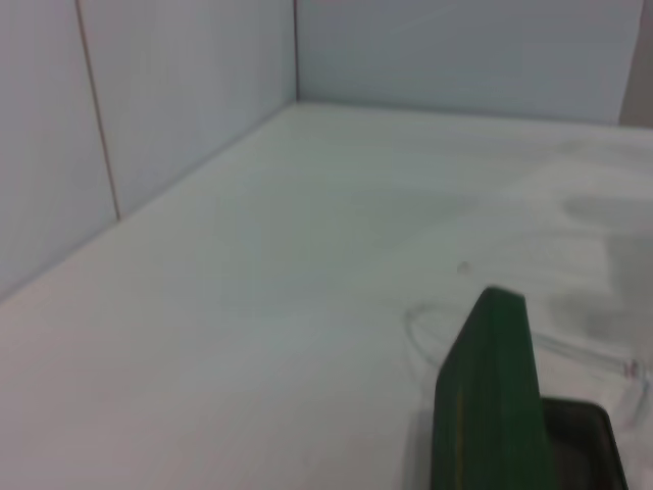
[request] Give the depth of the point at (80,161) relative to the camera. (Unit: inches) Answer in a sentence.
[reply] The z-distance from the camera to the point at (80,161) is 17.8 in.
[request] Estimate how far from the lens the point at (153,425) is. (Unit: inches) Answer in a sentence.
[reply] The point at (153,425) lies at roughly 12.2 in from the camera.
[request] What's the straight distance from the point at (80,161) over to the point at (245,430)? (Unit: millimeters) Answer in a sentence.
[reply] The distance of the point at (80,161) from the point at (245,430) is about 251 mm.
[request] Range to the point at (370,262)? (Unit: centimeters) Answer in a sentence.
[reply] The z-distance from the camera to the point at (370,262) is 44.7 cm.
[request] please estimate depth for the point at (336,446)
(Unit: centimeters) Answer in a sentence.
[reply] The camera sees the point at (336,446) at a depth of 29.5 cm.
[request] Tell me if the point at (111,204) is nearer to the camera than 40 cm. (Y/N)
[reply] N
